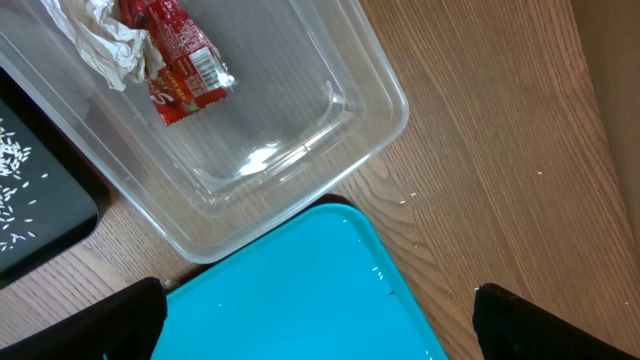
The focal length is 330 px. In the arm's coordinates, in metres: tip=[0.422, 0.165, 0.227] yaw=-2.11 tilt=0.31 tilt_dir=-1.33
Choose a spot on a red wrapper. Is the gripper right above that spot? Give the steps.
Red wrapper: pixel (192, 80)
Where the gripper would land: (268, 159)
Offset right in the image ≈ -0.060 m
Offset up in the image ≈ 0.071 m
Image right, in the arm's axes = (cos(yaw), sin(yaw)) = (cos(-2.11), sin(-2.11)) = (-0.513, -0.858)
Image up, in the arm's axes = (-sin(yaw), cos(yaw)) = (0.858, -0.513)
Move = offset right × image right + offset up × image up = -0.060 × (-0.513, -0.858) + 0.071 × (0.858, -0.513) = (0.092, 0.015) m
Target = tip + move = (0.422, 0.165) + (0.092, 0.015) = (0.514, 0.180) m
Distance to move = √(0.092² + 0.015²) = 0.093 m
Lined up (within 0.02 m)? 0.093 ≥ 0.02, so no
